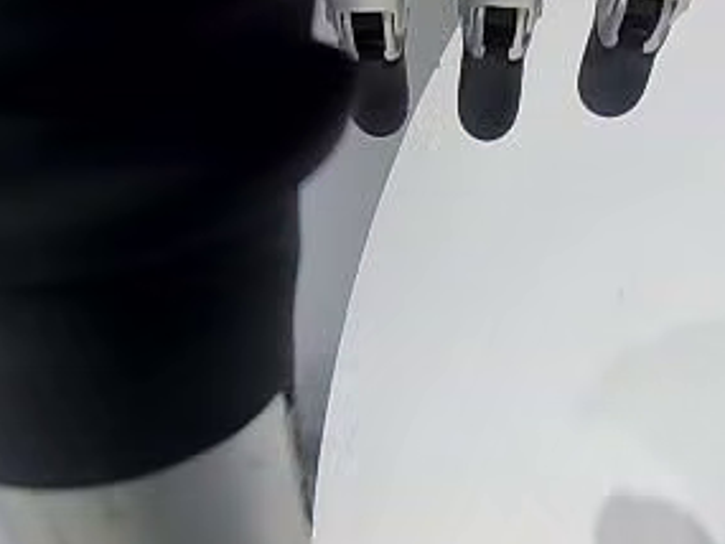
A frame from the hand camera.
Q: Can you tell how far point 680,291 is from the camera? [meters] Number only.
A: 0.243
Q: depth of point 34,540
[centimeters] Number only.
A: 6.0
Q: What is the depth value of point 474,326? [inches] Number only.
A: 15.7
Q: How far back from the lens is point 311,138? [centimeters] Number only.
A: 5.5
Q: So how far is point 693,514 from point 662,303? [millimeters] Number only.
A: 70
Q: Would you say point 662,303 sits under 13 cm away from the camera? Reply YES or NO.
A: NO
